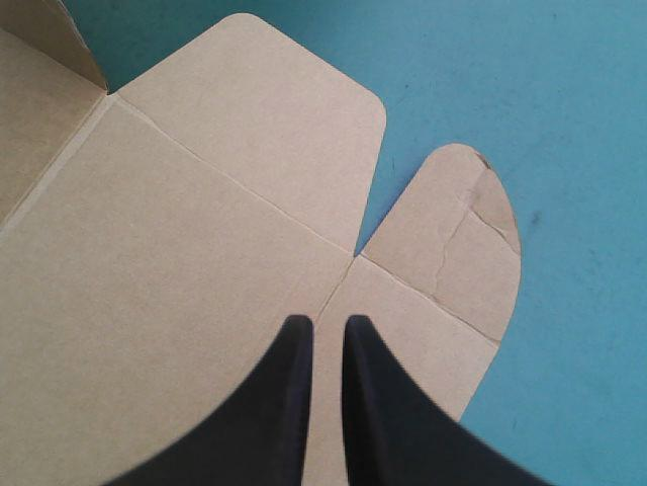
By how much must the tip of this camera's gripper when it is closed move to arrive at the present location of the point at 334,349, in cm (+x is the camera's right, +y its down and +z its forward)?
(0.6, 4.4, 17.1)

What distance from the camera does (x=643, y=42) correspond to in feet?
1.122

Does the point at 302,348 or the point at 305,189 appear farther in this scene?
the point at 305,189

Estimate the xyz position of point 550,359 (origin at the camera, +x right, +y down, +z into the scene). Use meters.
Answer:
(0.134, 0.083, 0.297)

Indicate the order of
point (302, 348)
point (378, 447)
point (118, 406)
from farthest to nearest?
1. point (118, 406)
2. point (302, 348)
3. point (378, 447)

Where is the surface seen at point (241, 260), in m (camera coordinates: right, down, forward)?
(-0.049, 0.024, 0.299)

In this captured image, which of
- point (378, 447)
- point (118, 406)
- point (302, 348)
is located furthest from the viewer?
point (118, 406)

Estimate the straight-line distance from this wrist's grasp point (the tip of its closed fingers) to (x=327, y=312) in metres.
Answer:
0.176

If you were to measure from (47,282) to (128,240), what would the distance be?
5.0 centimetres

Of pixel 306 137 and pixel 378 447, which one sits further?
pixel 306 137

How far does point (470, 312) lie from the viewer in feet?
0.988

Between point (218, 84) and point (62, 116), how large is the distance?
0.098 metres

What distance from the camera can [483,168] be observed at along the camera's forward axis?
32.0 cm

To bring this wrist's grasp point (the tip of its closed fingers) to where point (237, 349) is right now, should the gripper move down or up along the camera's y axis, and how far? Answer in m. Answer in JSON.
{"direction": "down", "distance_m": 0.043}

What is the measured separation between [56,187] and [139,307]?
89 mm

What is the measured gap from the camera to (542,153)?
1.061 feet

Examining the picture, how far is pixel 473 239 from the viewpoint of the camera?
0.310m

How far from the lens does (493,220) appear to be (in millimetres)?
313

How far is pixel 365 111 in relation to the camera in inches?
12.81

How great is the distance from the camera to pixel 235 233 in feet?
0.991

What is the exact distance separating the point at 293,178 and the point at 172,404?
5.81 inches

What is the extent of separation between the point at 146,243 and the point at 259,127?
0.099 metres

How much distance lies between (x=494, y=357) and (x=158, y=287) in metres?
0.202

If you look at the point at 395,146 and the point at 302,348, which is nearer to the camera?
the point at 302,348

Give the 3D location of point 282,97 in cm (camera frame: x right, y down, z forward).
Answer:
(-2.6, -7.9, 32.3)

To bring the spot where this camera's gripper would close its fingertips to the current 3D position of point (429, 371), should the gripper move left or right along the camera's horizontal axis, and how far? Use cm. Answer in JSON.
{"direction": "right", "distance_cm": 6.1}

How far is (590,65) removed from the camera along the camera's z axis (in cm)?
33.7
